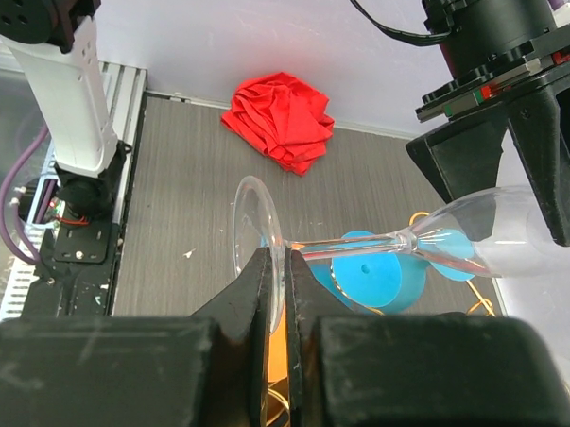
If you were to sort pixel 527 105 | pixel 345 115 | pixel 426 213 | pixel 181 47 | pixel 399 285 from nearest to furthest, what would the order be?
pixel 527 105 → pixel 399 285 → pixel 181 47 → pixel 426 213 → pixel 345 115

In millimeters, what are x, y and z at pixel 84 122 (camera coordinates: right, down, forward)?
(-205, -93, 376)

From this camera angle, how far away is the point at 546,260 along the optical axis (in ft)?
0.646

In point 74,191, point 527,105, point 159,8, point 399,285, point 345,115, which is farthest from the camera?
point 345,115

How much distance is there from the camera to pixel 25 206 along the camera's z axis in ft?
1.817

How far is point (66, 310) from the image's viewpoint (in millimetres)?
506

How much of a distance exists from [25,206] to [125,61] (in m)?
0.343

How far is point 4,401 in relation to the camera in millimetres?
30

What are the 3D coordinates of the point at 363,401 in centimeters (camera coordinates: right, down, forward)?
(0.6, 1.5, 3.0)

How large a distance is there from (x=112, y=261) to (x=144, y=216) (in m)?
0.088

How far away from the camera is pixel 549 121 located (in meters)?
0.170

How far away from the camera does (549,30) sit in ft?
0.638

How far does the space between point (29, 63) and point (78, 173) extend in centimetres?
16.2

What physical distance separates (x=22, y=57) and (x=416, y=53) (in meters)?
0.672

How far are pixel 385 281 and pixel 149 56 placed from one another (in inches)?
24.66

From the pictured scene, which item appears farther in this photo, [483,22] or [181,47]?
[181,47]

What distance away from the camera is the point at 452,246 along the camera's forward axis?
0.596 ft

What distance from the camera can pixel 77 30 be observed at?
0.967 feet

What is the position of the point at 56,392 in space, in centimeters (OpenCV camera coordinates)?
(-1.9, 1.5, 3.1)

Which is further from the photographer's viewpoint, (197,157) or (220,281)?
(197,157)

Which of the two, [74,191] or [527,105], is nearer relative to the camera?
[527,105]

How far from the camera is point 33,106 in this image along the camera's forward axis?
0.636 meters

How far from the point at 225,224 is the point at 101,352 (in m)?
0.611
